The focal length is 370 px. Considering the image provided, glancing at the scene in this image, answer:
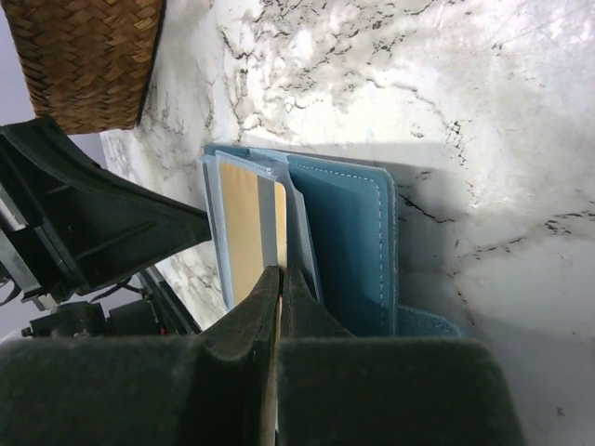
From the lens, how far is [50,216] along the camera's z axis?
197mm

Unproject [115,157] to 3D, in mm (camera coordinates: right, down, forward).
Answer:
(-269, -99, 530)

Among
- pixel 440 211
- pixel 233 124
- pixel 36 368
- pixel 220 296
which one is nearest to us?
pixel 36 368

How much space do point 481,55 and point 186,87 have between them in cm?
19.1

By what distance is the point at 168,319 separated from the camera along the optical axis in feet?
1.50

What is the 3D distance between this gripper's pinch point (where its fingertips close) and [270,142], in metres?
0.06

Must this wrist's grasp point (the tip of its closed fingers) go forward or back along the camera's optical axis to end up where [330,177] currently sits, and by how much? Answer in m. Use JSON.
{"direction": "back", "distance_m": 0.029}

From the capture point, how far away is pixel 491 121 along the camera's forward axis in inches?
3.15

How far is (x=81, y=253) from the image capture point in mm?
208

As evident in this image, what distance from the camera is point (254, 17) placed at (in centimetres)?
14.6

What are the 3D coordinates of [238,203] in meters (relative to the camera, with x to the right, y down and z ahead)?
(-0.029, -0.010, 0.170)

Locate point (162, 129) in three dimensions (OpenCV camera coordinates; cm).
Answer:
(-11.1, -7.7, 29.2)

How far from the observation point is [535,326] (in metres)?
0.08

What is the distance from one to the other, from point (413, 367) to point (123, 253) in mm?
224

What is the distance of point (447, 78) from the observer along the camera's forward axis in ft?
0.28

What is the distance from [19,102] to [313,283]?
2.196ft

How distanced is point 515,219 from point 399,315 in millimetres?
47

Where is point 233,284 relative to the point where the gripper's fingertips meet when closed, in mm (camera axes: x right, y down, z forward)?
(-31, 13, 53)

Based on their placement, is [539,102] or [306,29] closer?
[539,102]

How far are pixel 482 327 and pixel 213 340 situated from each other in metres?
0.07

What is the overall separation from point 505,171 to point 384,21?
0.05 metres

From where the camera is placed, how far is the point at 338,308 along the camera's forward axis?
0.13 metres

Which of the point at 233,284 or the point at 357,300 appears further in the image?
the point at 233,284

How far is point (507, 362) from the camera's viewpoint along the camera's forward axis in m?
0.09

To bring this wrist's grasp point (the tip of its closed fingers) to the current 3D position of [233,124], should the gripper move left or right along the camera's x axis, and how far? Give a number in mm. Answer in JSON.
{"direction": "left", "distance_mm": 28}

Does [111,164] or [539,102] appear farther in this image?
[111,164]

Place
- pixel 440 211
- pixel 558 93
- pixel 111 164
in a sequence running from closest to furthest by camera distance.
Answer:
pixel 558 93, pixel 440 211, pixel 111 164
